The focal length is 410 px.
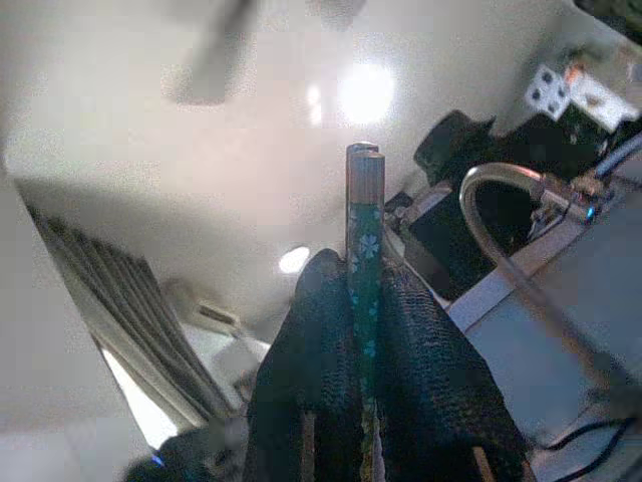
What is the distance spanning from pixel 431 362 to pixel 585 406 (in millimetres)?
526

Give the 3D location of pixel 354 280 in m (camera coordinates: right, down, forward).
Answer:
(0.006, 0.008, 0.081)

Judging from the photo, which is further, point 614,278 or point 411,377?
point 614,278

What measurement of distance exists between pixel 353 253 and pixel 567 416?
1.689 feet

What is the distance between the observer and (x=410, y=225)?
0.696 m

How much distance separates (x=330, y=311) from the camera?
75 millimetres

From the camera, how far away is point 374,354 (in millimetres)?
77

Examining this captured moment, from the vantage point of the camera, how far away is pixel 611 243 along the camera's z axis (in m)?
0.532

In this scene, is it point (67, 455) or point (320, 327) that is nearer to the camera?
point (320, 327)

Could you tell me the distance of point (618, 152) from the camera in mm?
341

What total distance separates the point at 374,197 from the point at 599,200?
12.50 inches

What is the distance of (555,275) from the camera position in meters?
0.528

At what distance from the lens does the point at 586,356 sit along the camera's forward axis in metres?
0.461

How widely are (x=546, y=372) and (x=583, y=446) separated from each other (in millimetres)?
83

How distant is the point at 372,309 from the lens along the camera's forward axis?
80 millimetres

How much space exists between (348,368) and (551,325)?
0.514 metres

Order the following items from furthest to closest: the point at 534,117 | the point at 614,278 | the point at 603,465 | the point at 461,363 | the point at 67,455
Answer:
1. the point at 67,455
2. the point at 534,117
3. the point at 614,278
4. the point at 603,465
5. the point at 461,363

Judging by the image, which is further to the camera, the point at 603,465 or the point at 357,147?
the point at 603,465

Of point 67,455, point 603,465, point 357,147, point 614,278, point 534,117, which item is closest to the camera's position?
point 357,147

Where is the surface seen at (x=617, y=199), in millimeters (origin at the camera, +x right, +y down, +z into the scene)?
(393, -56, 539)

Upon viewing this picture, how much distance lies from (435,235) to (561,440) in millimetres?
328

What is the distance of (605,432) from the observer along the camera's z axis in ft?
1.485

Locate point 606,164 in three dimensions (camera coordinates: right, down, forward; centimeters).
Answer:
(23.6, -6.4, 33.6)
